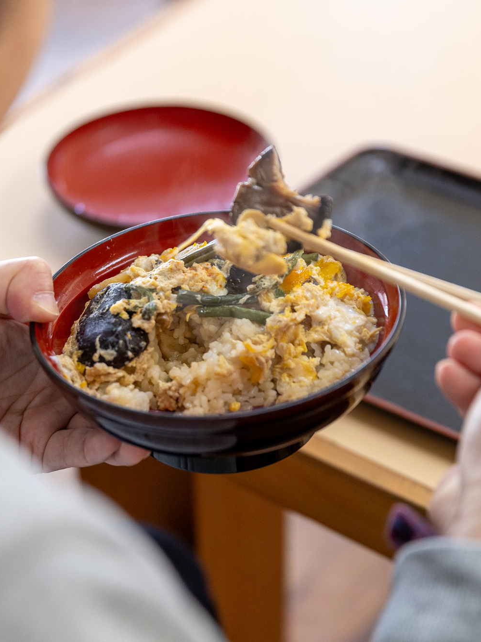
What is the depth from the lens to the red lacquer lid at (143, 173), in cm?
89.0
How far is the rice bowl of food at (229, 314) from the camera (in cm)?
62.5
